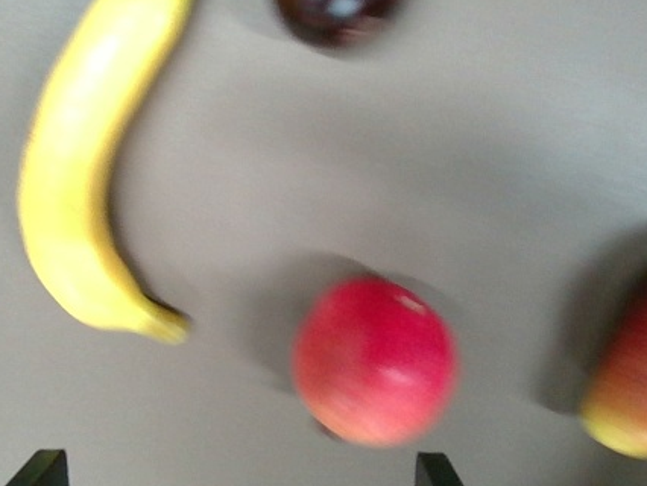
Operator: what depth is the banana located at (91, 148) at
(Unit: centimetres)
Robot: 26.6
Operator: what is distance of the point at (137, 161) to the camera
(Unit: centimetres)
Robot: 30.1
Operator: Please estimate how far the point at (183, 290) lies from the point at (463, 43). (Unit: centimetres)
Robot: 19.3
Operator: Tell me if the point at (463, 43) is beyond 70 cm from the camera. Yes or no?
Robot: no
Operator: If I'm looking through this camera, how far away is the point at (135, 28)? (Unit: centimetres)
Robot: 25.0
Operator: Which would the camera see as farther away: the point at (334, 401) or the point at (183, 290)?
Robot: point at (183, 290)
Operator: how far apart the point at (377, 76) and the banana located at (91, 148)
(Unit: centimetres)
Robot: 14.1
